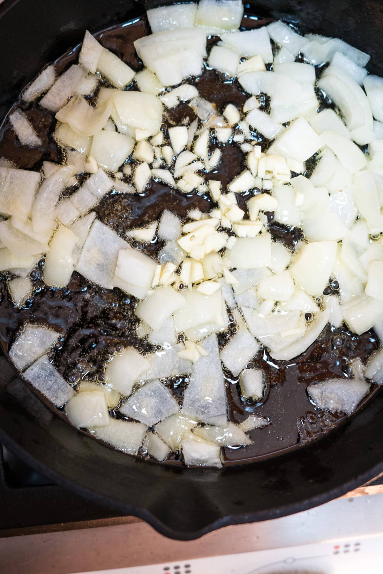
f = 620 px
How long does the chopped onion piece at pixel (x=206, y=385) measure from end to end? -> The true length of the chopped onion piece at pixel (x=206, y=385), not its pixel size, is 43 millimetres.
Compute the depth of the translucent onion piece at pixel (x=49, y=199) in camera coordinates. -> From the viewpoint of this photo, the translucent onion piece at pixel (x=49, y=199) is 309 millimetres away.
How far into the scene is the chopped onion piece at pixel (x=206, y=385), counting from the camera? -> The chopped onion piece at pixel (x=206, y=385) appears at a camera distance of 310 millimetres.
